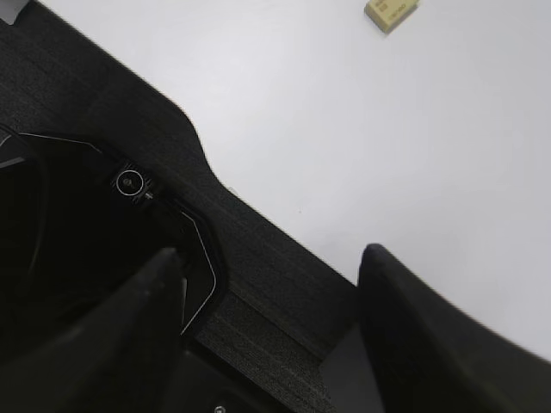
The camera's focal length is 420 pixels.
Question: how far is the hand from the yellow eraser at (387, 13) at the finger tips
Round it. Don't use digits.
Answer: nine inches

